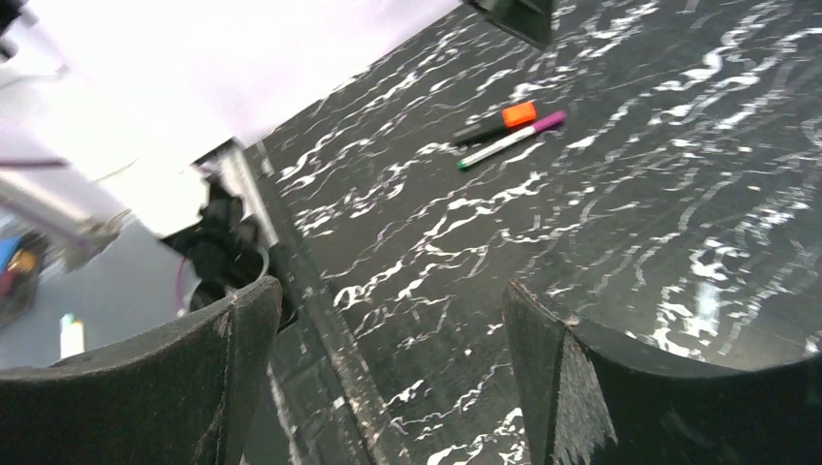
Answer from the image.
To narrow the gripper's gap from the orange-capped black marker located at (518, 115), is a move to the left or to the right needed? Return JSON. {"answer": "right"}
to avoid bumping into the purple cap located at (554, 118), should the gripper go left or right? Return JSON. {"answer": "left"}
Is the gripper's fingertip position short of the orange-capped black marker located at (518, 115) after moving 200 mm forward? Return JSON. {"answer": true}
